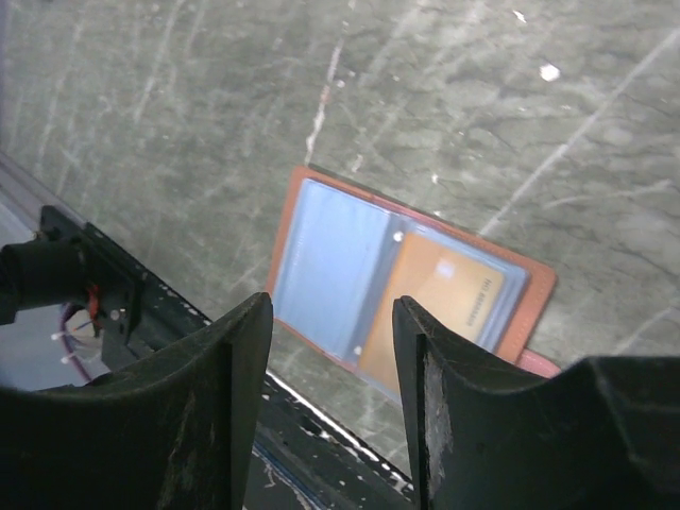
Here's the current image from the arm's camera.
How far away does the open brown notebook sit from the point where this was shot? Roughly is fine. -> 24 cm
